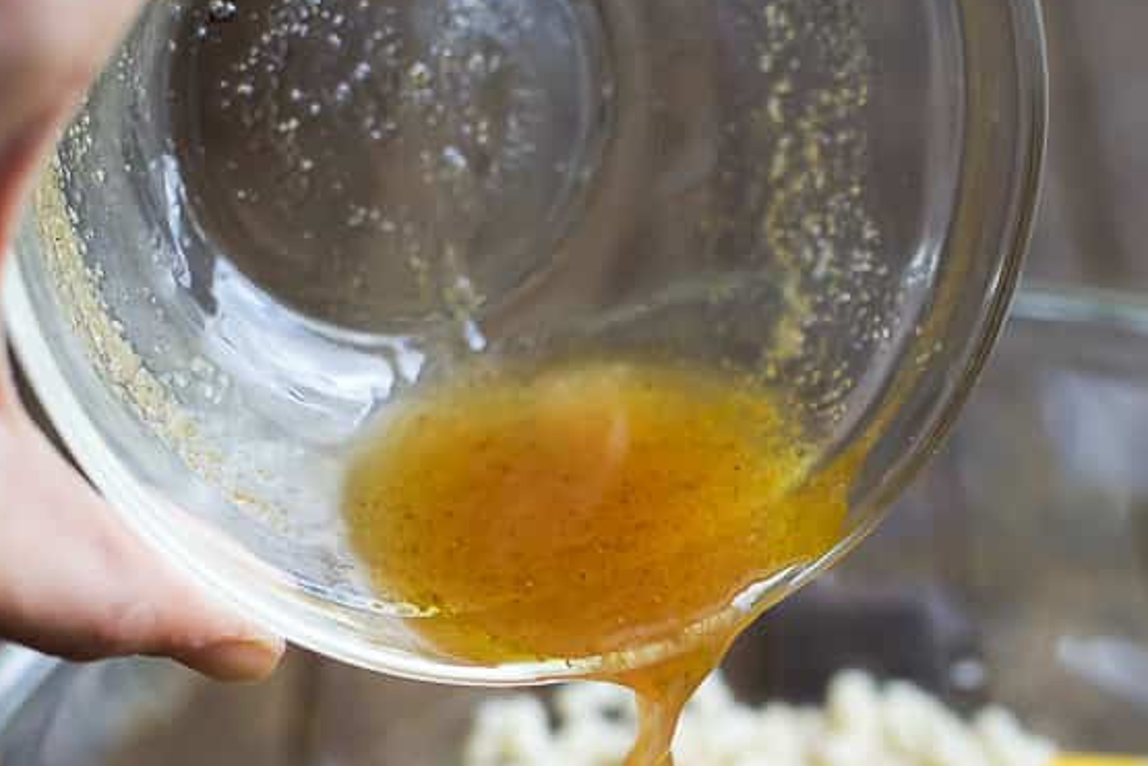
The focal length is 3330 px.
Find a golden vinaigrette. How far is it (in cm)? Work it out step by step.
Position in the image: (594, 535)
Opposite edges: (396, 413), (735, 630)
Size in pixels = √((735 − 396)² + (630 − 413)²) = 403 px
Real size ≈ 5.0 cm
Depth = focal length × real size ÷ size in pixels = 3330 × 5.0 ÷ 403 = 41.3 cm
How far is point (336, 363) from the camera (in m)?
0.41
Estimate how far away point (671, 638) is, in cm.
41.8
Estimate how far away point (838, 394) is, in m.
0.42
